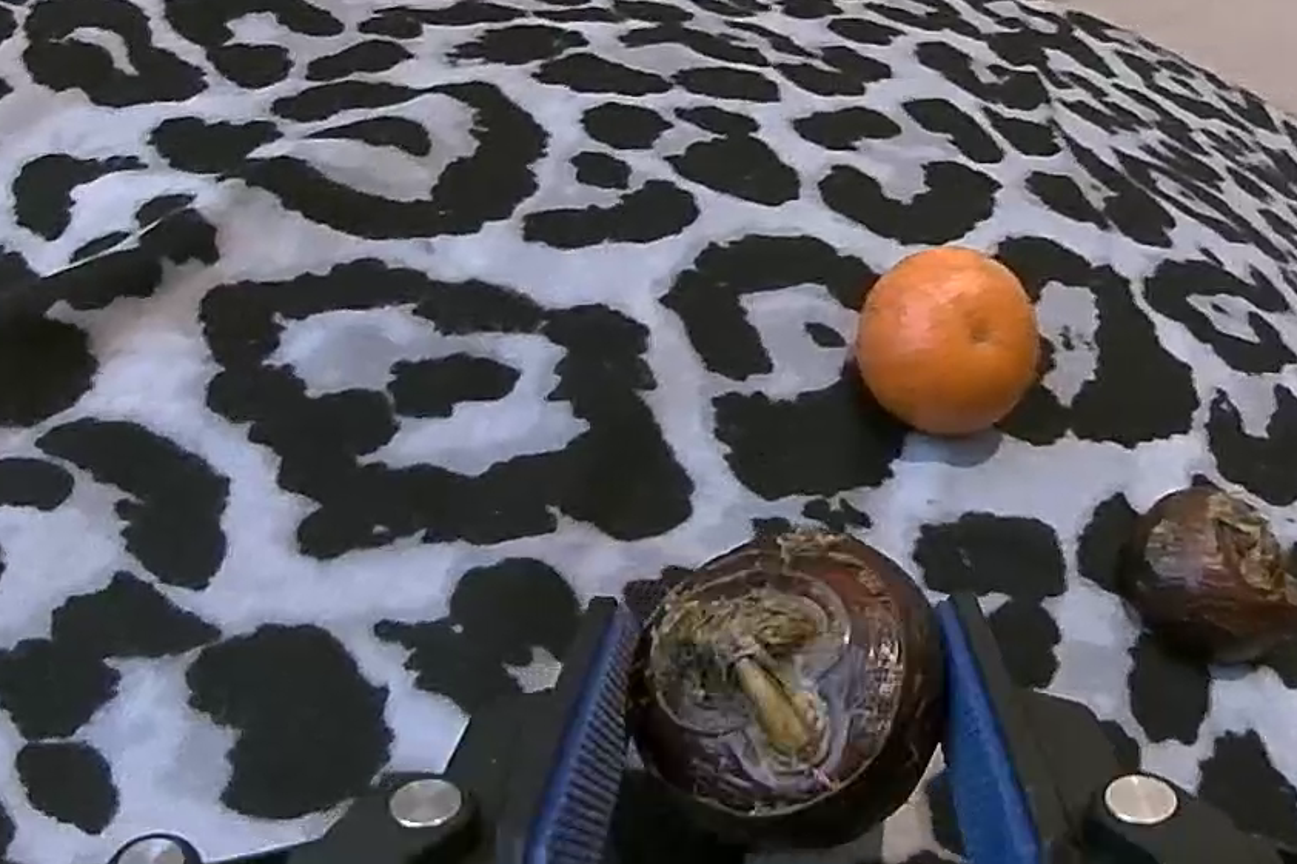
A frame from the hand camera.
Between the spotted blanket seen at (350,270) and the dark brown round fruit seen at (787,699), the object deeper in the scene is the spotted blanket.
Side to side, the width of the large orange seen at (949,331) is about 4cm.
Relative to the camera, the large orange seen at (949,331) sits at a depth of 19cm.
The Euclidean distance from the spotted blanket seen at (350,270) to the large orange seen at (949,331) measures 13cm.
